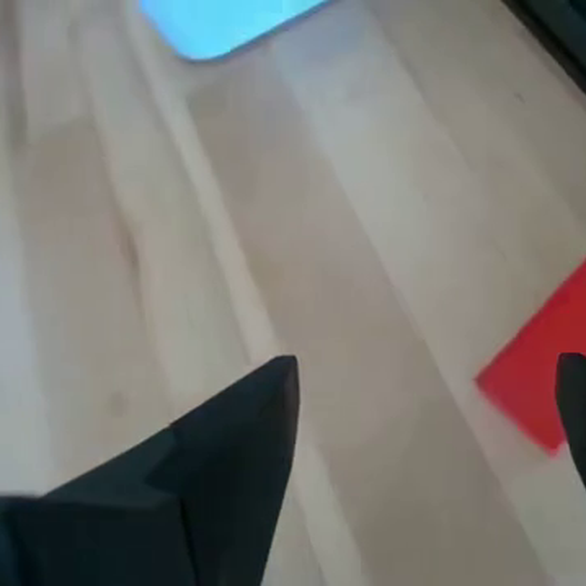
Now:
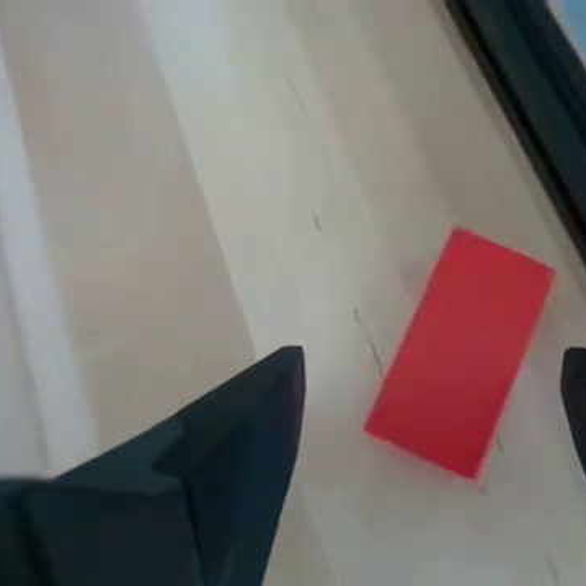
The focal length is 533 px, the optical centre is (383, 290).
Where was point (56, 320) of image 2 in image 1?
[321, 476]
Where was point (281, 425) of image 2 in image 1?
on the gripper
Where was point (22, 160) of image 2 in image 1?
[270, 331]
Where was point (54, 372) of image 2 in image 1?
[327, 526]
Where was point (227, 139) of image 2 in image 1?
[443, 289]
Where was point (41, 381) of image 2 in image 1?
[317, 534]
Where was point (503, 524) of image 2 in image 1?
out of view
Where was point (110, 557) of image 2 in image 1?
on the gripper
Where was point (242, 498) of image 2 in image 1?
on the gripper
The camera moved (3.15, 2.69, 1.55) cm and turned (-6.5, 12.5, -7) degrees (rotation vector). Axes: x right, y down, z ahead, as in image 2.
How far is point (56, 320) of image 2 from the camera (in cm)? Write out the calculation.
In image 1: (321, 476)
Lens distortion: small
With the camera's turn undone = (321, 476) rotated by (6.5, -12.5, 7) degrees = (183, 402)
Parallax in x = 183 - 56 = 127 px
Pixels from centre = 183 - 383 = -200 px
Depth = (focal length * move right - pixels from centre * move ahead) / parallax = (533 * 3.15 - (-200) * 1.55) / 127 = (1678.95 - (-310)) / 127 = 1988.95 / 127 = 15.7 cm
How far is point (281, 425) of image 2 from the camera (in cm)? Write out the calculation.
In image 1: it moves with the camera, so can't triangulate
Estimated depth ≈ 8.8 cm
